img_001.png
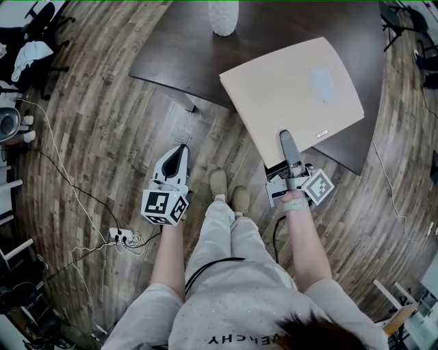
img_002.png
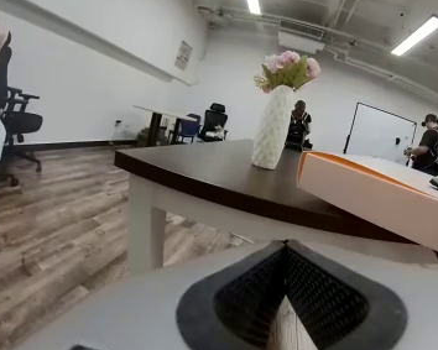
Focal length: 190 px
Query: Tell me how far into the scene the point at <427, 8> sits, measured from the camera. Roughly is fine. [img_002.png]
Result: 1.0m.
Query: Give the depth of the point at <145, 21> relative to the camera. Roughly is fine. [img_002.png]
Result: 2.5m.
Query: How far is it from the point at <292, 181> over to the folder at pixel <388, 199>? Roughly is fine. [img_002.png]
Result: 0.2m.
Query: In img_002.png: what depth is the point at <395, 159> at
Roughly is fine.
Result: 2.2m.
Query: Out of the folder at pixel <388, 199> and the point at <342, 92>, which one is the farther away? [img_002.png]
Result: The point at <342, 92>.
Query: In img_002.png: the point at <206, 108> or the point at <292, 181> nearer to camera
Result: The point at <292, 181>.
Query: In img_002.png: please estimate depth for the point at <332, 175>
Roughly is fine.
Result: 0.2m.
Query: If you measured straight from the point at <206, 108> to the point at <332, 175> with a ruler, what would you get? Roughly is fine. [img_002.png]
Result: 4.5m.
